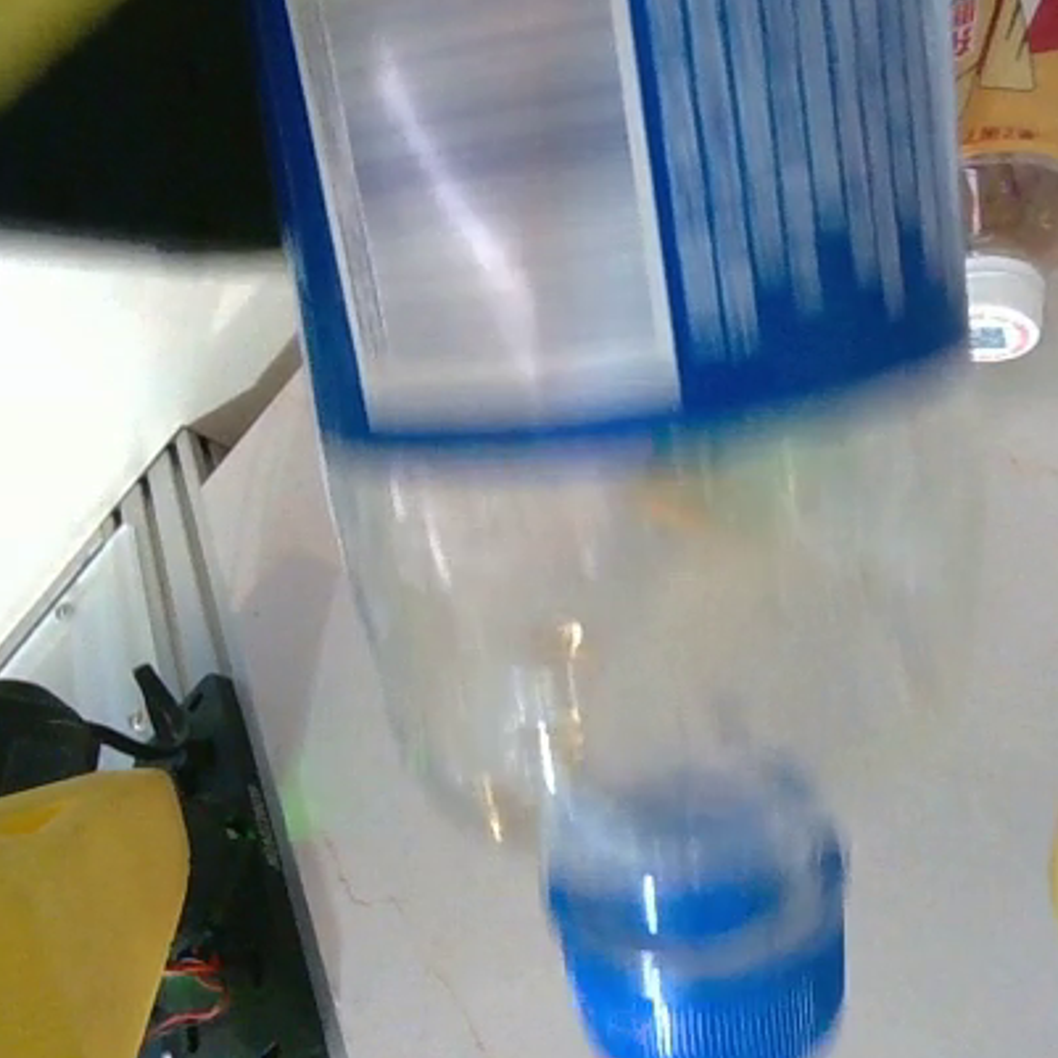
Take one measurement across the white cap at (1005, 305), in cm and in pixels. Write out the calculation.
Real size ≈ 2.9 cm
Endpoints: (1005, 257), (1005, 360)
Size in pixels = 360 - 257 = 103 px
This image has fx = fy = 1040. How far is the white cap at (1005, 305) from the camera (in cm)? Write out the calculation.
Distance from the camera = focal length * real size / size in pixels = 1040 * 2.9 / 103 = 29.3 cm
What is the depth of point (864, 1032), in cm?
25.8
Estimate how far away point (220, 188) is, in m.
0.11
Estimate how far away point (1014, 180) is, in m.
0.28
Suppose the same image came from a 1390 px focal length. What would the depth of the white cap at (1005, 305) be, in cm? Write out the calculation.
Distance from the camera = focal length * real size / size in pixels = 1390 * 2.9 / 103 = 39.1 cm
